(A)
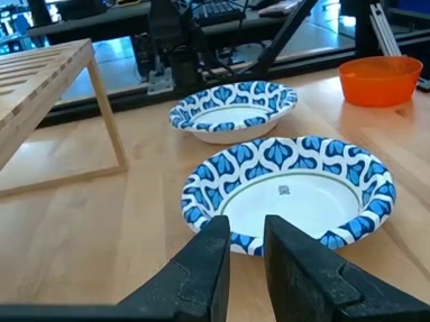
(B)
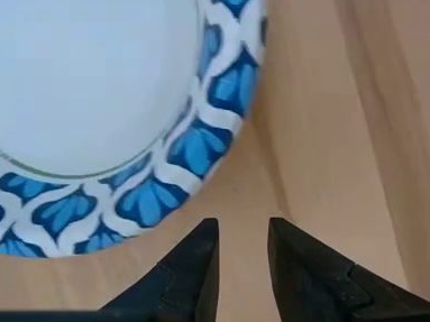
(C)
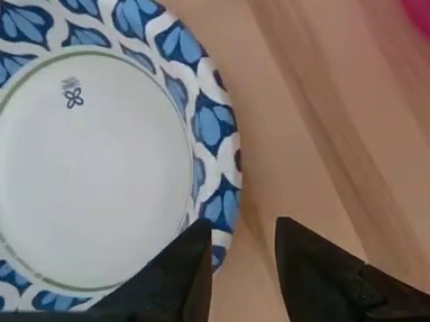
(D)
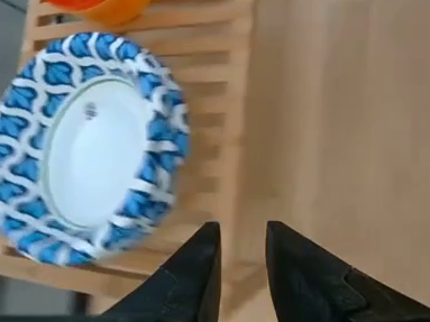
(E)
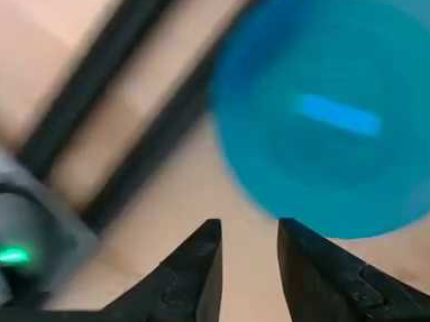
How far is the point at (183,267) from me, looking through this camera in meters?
0.071
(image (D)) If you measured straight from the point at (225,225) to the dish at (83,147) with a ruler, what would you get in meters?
0.158
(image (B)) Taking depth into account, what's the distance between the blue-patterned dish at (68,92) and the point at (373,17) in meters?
0.140
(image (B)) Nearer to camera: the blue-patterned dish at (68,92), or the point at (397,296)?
point at (397,296)
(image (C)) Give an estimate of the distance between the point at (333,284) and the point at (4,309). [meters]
0.180
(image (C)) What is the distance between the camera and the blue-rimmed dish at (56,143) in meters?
0.205
